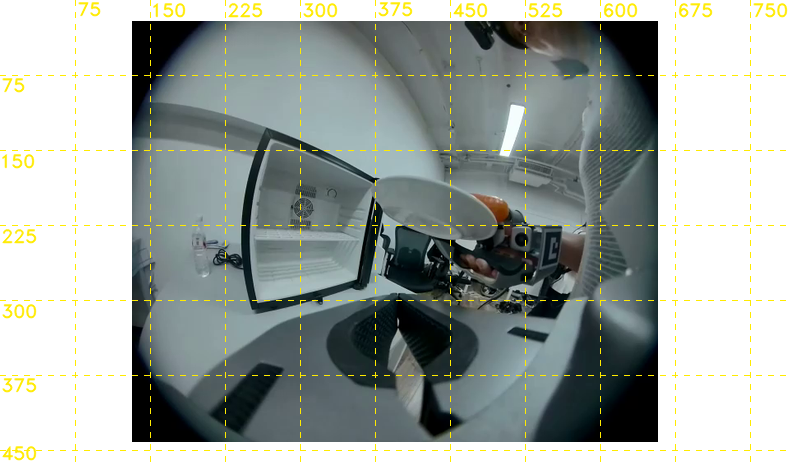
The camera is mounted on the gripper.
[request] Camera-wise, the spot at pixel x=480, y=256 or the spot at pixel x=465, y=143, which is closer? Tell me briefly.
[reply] I'd say the spot at pixel x=480, y=256.
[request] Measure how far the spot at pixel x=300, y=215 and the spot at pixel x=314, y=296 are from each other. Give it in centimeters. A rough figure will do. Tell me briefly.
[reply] Close to 33 centimeters.
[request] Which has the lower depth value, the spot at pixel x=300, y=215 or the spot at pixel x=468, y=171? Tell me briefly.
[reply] Pretty sure it's the spot at pixel x=300, y=215.
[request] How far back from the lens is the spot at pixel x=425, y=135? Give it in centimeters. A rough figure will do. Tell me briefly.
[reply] That's 185 centimeters.
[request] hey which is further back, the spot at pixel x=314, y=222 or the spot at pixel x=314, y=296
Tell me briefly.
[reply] Probably the spot at pixel x=314, y=222.
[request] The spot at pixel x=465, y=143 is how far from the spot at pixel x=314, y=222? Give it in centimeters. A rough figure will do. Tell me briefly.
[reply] I get 308 centimeters.
